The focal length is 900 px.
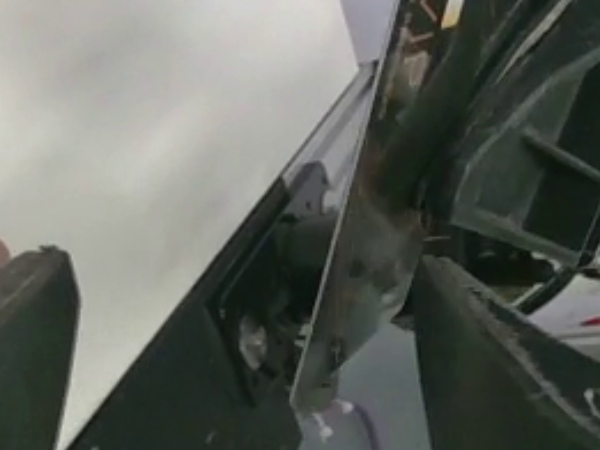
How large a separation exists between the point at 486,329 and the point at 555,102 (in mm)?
130

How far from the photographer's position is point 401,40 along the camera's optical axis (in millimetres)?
149

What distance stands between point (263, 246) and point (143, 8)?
0.508ft

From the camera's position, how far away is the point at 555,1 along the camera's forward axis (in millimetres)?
215

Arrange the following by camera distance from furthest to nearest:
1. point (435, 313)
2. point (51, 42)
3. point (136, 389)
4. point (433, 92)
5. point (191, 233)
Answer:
point (191, 233) → point (136, 389) → point (51, 42) → point (433, 92) → point (435, 313)

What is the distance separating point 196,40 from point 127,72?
7.8cm

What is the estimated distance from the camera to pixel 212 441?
45.3cm

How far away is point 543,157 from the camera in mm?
225

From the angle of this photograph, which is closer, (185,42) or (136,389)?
(136,389)

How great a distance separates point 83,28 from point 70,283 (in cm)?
27.6

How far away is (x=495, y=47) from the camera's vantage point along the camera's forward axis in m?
0.210

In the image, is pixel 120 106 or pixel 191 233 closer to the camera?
pixel 120 106

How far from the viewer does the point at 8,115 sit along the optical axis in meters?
0.341

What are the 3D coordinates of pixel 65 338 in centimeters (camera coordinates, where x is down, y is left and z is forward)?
(1.7, 3.6, 13.9)

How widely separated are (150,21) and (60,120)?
100mm

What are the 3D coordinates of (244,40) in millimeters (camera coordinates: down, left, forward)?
(-115, 34, 552)

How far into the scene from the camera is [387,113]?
0.162 m

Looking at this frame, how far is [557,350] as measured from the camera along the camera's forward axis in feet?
0.329

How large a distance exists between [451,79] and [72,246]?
231 millimetres

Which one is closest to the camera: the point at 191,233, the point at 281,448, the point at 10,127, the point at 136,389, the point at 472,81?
the point at 472,81

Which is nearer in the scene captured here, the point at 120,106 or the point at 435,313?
the point at 435,313

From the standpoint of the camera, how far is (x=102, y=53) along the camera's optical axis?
1.327 feet

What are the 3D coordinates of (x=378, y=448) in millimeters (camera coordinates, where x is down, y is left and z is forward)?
(161, -56, 665)
